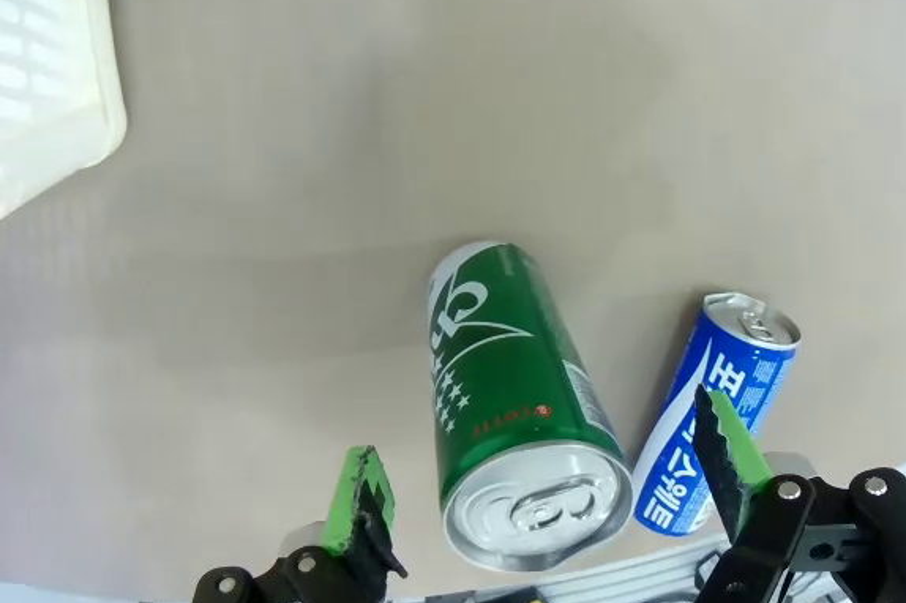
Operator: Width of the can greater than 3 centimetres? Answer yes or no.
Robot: Yes
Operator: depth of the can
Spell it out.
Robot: Fifteen centimetres
